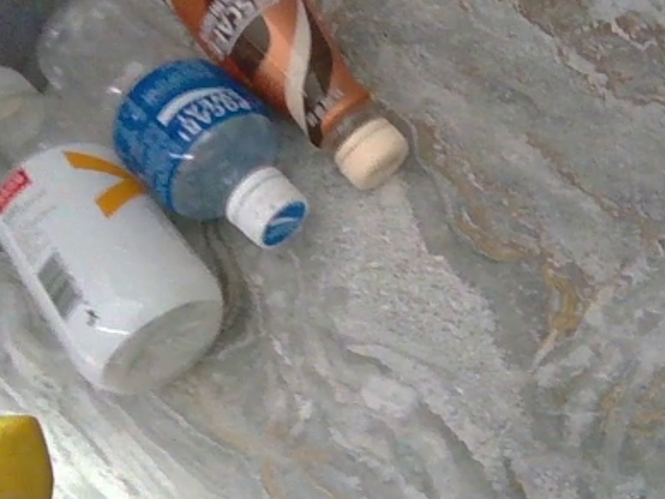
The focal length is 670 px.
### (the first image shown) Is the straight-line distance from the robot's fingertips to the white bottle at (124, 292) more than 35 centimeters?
nope

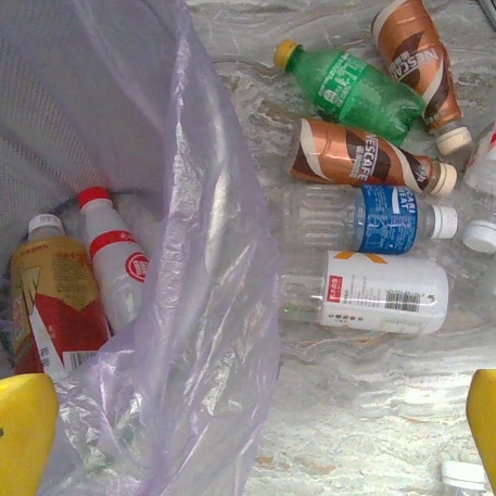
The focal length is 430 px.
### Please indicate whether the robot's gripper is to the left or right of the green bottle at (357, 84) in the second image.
left

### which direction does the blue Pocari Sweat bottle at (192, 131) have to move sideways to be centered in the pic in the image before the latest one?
right

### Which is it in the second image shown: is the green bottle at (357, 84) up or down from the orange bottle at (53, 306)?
up

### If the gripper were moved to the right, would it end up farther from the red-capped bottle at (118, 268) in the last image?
yep

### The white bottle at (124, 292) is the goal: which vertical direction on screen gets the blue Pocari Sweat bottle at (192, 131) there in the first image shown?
down

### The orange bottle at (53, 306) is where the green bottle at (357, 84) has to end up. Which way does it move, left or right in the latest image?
left

